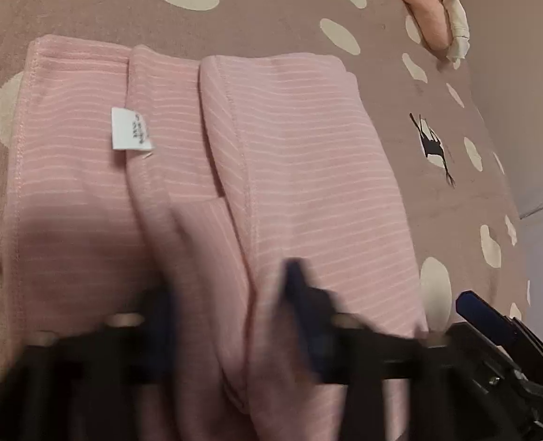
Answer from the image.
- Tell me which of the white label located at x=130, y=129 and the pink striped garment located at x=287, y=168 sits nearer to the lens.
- The white label.
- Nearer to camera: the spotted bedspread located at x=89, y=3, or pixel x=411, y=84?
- The spotted bedspread located at x=89, y=3.
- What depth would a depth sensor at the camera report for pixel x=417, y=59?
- About 17.6 inches.
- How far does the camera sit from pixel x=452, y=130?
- About 16.0 inches.
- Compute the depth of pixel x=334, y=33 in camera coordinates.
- About 12.2 inches.
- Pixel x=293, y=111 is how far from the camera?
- About 6.2 inches.
